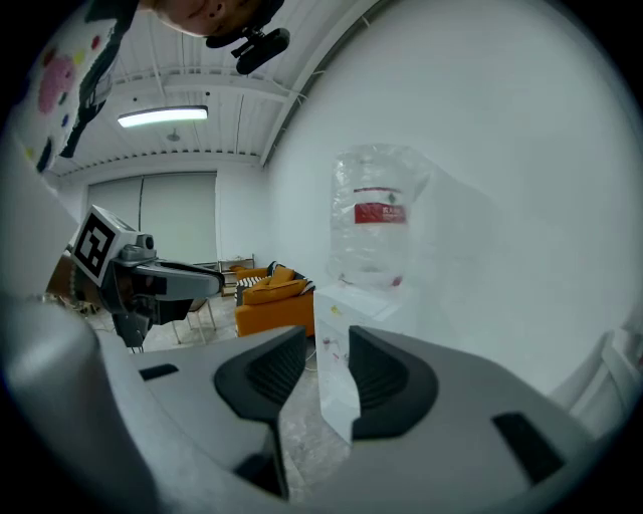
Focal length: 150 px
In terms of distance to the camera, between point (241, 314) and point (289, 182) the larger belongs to point (289, 182).
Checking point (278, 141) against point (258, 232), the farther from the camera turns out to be point (258, 232).
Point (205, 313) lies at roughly 6 ft from the camera.
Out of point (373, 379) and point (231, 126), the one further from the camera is point (231, 126).
